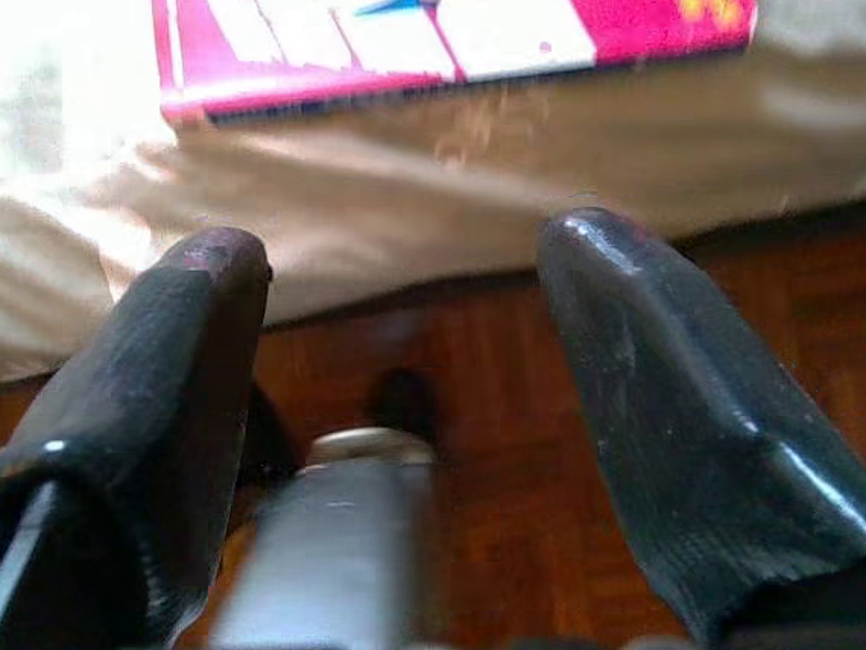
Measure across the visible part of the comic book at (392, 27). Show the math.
Physical span ≈ 23.3 cm
Endpoints: (155, 27), (752, 27)
Span in the image = 752 - 155 = 597 px
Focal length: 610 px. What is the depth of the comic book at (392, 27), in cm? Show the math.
Distance from the camera = focal length · physical span / span in the image = 610 · 23.3 / 597 = 23.8 cm
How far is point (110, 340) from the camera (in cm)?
6.3
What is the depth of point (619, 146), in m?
0.250
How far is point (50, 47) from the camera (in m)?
0.253
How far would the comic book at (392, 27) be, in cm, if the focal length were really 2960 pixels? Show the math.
Distance from the camera = focal length · physical span / span in the image = 2960 · 23.3 / 597 = 115.5 cm
